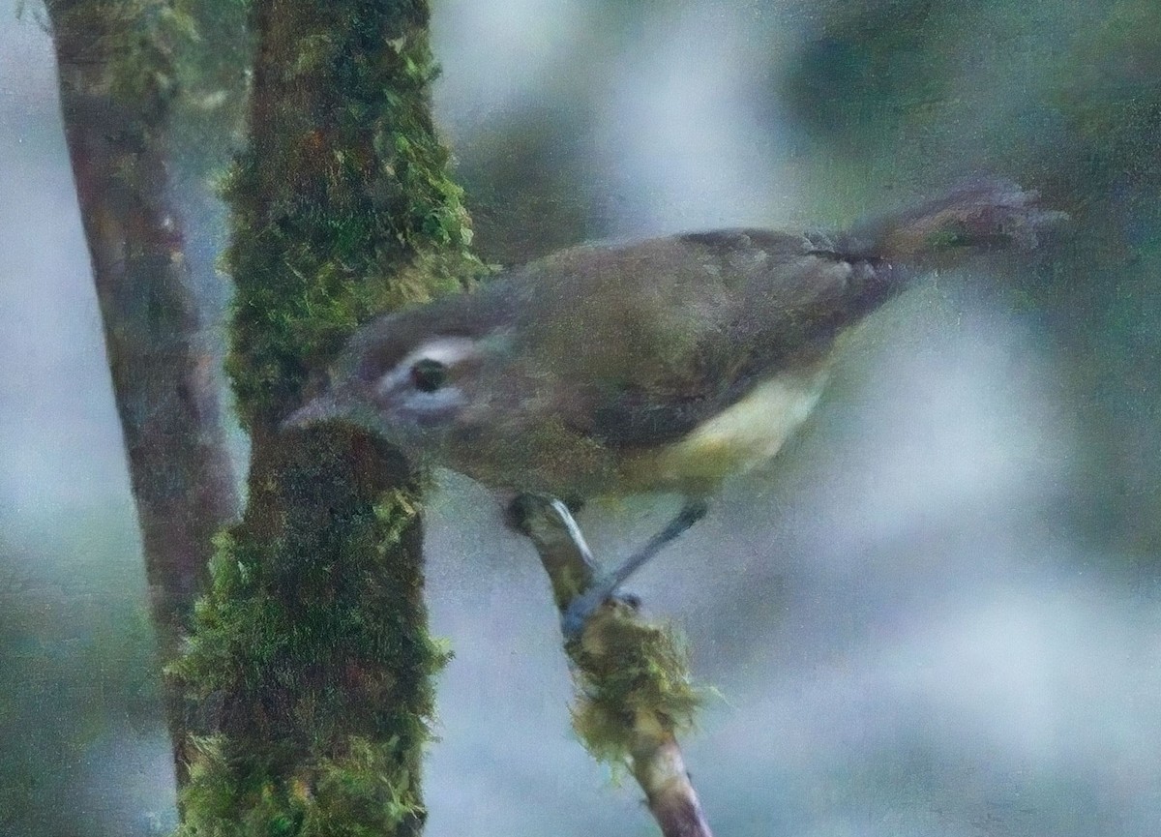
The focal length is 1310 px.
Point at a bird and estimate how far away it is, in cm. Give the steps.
Position in the image: (645, 353)
Opposite edges: (285, 423), (1063, 214)
Apparent size = √((1063 − 285)² + (423 − 214)²) = 806 px
Physical size ≈ 11.6 cm
Depth = focal length × physical size ÷ apparent size = 1310 × 11.6 ÷ 806 = 18.9 cm
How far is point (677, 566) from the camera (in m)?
0.188
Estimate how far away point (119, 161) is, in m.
0.205
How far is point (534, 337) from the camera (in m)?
0.190
